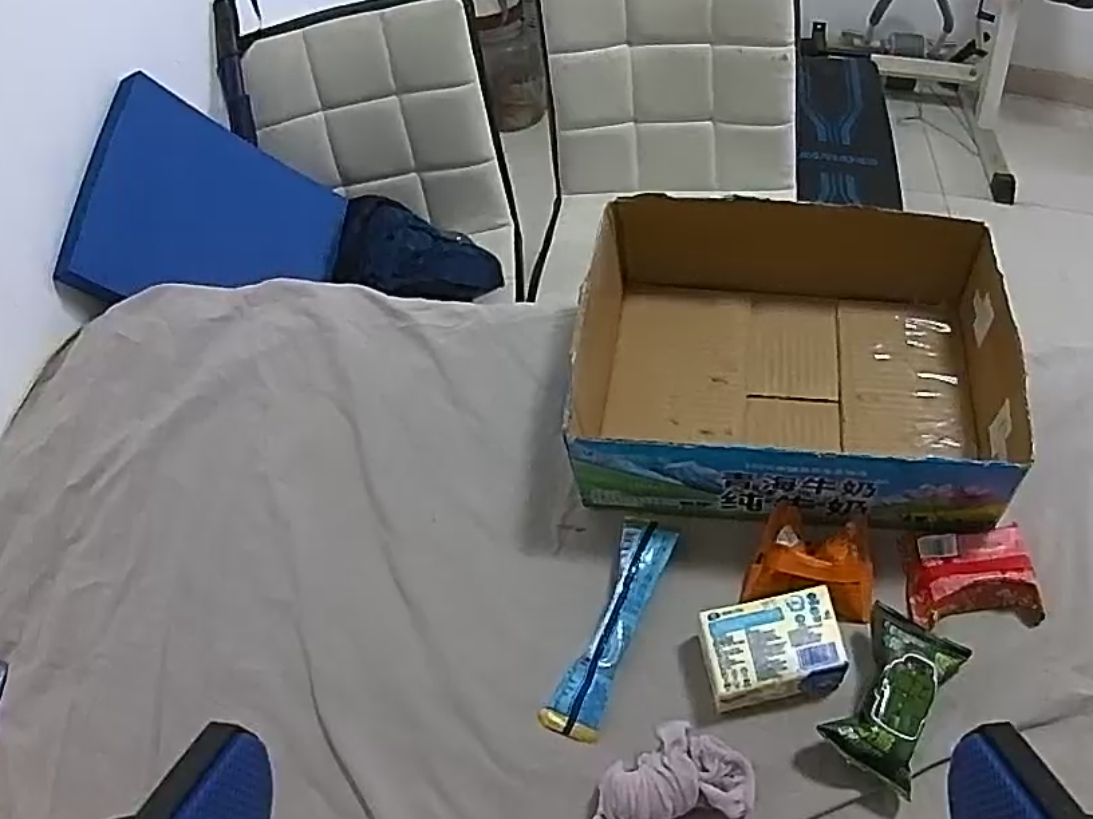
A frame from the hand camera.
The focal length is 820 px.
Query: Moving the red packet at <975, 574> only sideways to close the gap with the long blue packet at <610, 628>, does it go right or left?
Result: left
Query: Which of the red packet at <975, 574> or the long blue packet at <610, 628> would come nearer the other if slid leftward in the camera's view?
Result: the red packet
